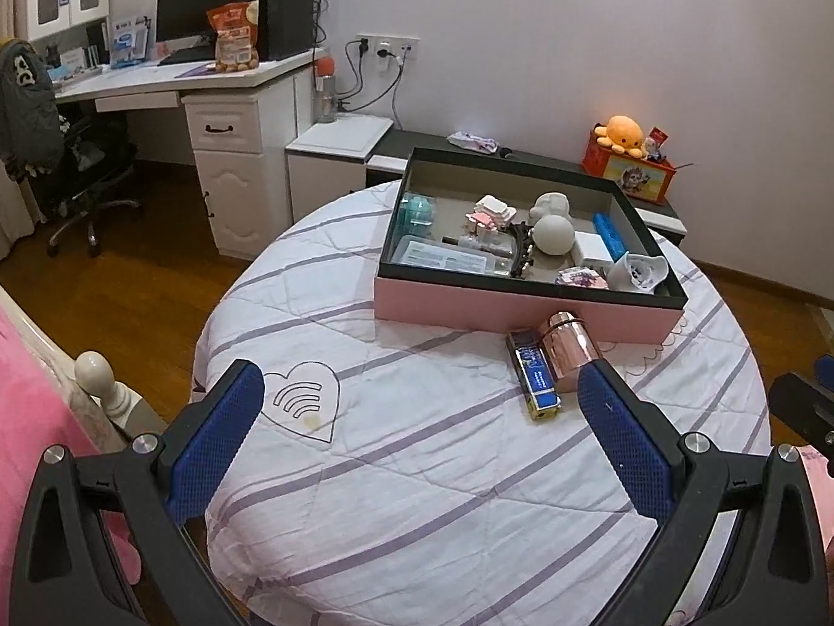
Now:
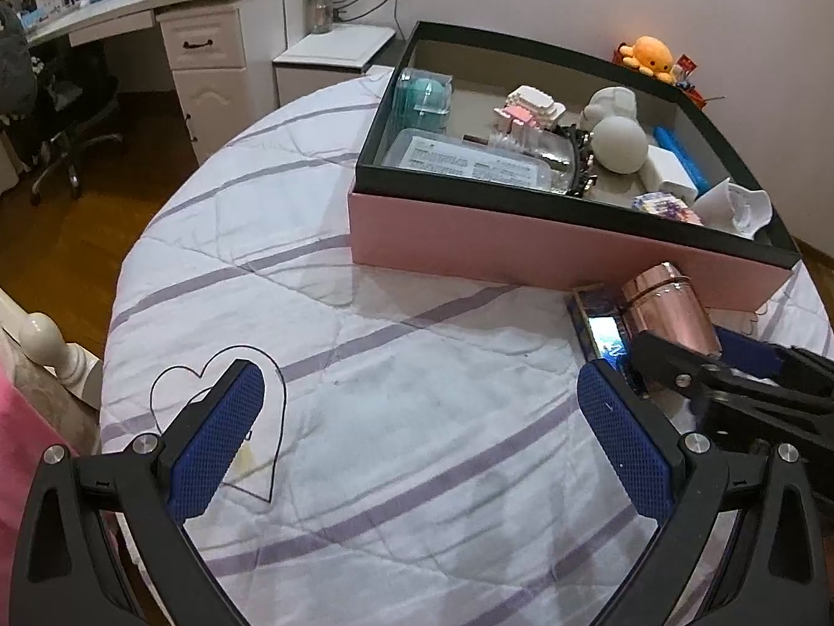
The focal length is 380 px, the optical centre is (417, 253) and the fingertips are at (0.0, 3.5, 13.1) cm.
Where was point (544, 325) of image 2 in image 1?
[491, 352]
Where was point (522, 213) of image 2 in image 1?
[477, 288]
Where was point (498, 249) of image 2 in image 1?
[462, 309]
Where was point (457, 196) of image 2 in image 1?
[437, 279]
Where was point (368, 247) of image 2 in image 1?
[384, 308]
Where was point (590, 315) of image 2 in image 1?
[517, 346]
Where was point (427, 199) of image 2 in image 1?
[420, 281]
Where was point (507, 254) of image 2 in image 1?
[467, 312]
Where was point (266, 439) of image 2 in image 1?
[328, 409]
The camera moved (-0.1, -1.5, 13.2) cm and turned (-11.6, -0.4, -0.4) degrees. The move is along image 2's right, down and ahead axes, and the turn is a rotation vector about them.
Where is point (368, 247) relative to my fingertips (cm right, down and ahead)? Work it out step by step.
Match in image 1: (384, 308)
Lens distortion: small
With the camera's turn undone = (384, 308) rotated by (11.6, 0.4, 0.4) degrees = (387, 230)
Parallax in x = 387 − 368 = 19 px
Pixels from centre = 387 − 417 = -30 px
Depth = (focal length × move right − pixels from centre × move ahead) / parallax = (380 × (-0.1) − (-30) × 13.2) / 19 = (-38 − (-396)) / 19 = 358 / 19 = 18.8 cm
Right of the camera = (x − centre x) × depth / focal length = (368 − 417) × 18.8 / 380 = -2.4 cm
Down from the camera = (y − centre y) × depth / focal length = (247 − 253) × 18.8 / 380 = -0.3 cm
From the fingertips = (right, down, depth) − fingertips = (-2.4, -0.3, 18.8) − (0.0, 3.5, 13.1) = (-2.4, -3.8, 5.7) cm
Between the fingers? no
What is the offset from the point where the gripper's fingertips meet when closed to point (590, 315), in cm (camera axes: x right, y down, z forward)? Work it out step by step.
Match in image 1: (517, 346)
Lens distortion: too large to triangulate
Depth ≈ 17.1 cm
Right of the camera ≈ 8.5 cm
Down from the camera ≈ 3.0 cm
From the fingertips = (right, down, depth) − fingertips = (8.5, 3.0, 17.1) − (0.0, 3.5, 13.1) = (8.5, -0.5, 4.0) cm
Between the fingers? no
